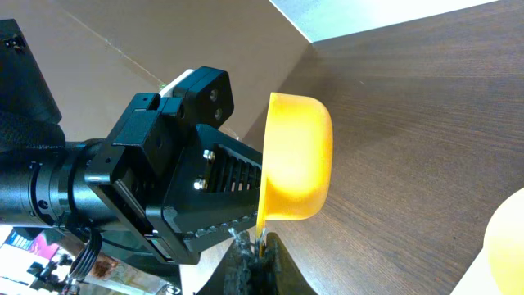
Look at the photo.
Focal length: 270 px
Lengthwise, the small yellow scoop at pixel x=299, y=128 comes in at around 5.3 centimetres.
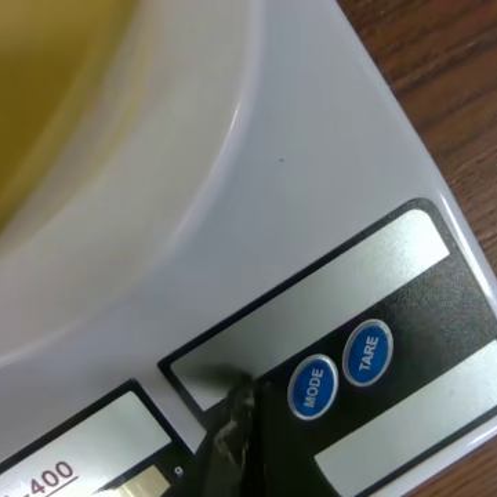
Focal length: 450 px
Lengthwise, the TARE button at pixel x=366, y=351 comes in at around 1.6 centimetres.
